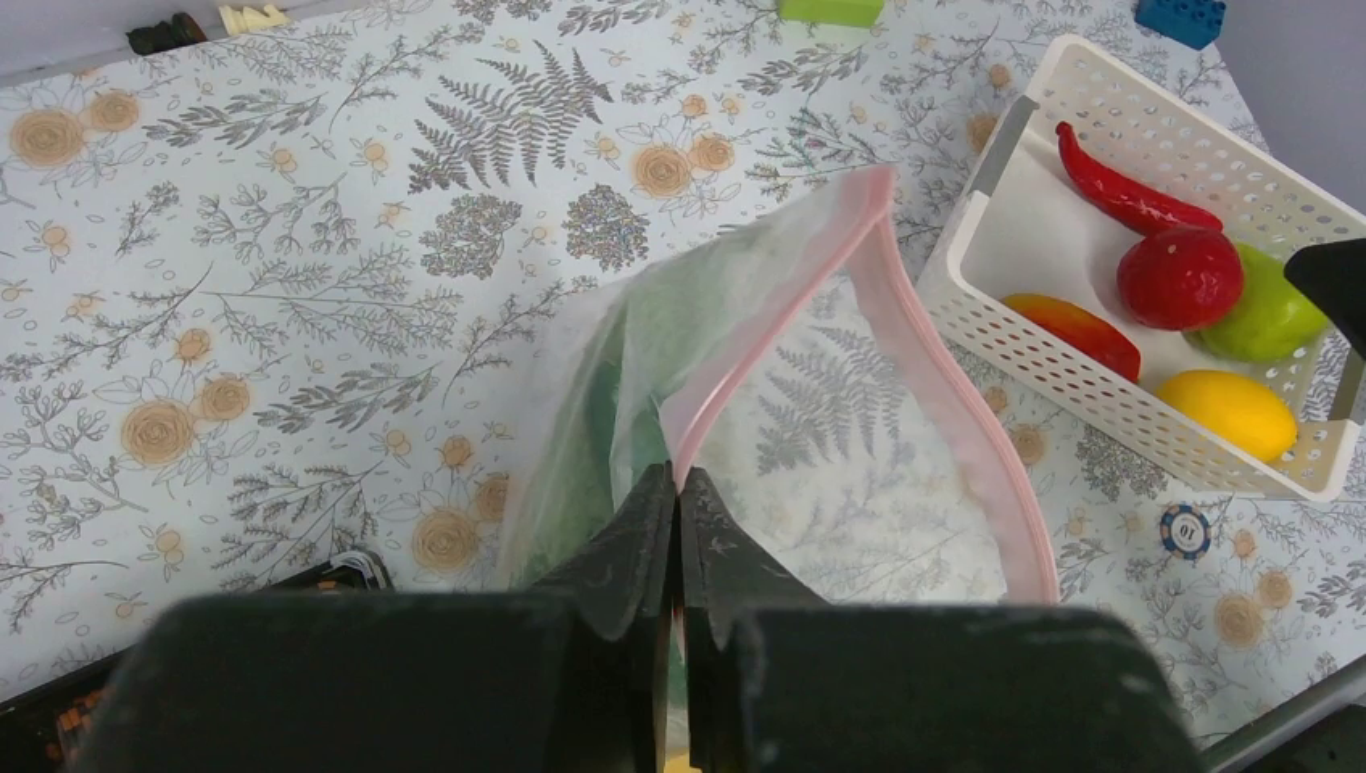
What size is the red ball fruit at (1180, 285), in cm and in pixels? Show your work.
Physical span ≈ 7.1 cm
Edges: (1180, 227), (1180, 330)
Apparent span = 330 − 227 = 103 px
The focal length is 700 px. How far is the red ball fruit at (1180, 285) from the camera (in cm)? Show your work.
Distance = focal length × physical span / apparent span = 700 × 7.1 / 103 = 48.3 cm
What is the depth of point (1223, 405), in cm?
45.9
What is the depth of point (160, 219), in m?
0.433
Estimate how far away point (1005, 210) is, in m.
0.524
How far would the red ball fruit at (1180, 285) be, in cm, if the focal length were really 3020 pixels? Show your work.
Distance = focal length × physical span / apparent span = 3020 × 7.1 / 103 = 208.2 cm
